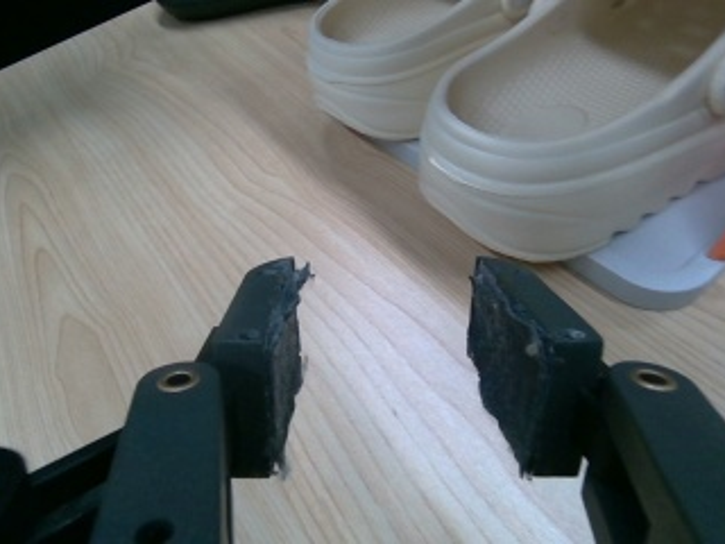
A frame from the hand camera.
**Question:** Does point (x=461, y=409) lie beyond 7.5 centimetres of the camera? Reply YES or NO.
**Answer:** YES.

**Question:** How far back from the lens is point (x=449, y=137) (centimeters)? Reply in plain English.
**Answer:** Close to 17.8 centimetres.

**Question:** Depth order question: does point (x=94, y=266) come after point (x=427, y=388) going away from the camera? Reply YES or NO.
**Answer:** YES.

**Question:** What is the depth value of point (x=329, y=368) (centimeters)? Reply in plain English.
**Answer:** Close to 19.8 centimetres.

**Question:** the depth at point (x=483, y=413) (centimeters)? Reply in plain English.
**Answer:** Approximately 17.8 centimetres.

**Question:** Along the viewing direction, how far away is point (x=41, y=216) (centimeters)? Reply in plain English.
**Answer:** 28.7 centimetres, roughly.

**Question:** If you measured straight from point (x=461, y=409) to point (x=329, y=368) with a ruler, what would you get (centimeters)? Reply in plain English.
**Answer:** It comes to 5.3 centimetres.

